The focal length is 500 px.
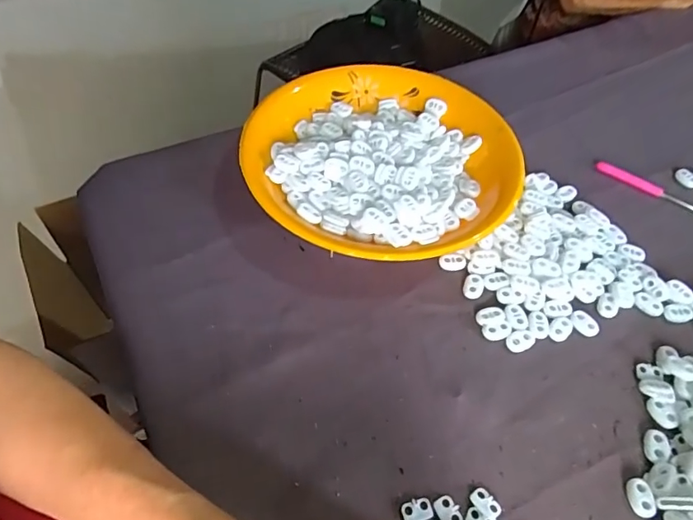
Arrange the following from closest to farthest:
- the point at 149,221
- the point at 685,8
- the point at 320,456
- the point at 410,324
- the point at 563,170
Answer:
the point at 320,456
the point at 410,324
the point at 149,221
the point at 563,170
the point at 685,8

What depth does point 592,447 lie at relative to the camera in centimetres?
33.2

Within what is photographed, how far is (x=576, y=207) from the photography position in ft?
1.506

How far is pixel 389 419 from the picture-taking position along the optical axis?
0.335 metres

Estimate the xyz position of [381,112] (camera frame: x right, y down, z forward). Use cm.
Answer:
(3.6, -15.0, 51.1)

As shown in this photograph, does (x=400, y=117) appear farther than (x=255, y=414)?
Yes

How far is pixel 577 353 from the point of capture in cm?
37.2

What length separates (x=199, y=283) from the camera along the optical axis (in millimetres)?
389

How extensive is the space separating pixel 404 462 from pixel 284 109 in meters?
0.335

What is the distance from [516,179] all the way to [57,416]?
365 mm

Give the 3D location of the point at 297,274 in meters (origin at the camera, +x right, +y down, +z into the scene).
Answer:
(-0.040, 0.011, 0.403)

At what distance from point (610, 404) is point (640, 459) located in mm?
39

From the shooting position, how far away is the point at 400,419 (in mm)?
335

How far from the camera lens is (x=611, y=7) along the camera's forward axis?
730 mm

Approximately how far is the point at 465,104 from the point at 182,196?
28.6 cm

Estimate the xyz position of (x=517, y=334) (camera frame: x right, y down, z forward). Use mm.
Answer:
(129, 57, 376)

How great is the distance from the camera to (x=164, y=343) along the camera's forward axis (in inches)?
13.90

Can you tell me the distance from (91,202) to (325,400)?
27.6 centimetres

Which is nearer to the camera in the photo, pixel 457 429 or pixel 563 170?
pixel 457 429

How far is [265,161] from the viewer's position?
0.444 m

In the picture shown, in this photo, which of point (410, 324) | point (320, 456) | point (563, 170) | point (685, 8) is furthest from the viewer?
point (685, 8)

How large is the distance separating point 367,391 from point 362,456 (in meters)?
0.044

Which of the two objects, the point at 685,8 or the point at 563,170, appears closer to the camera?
the point at 563,170
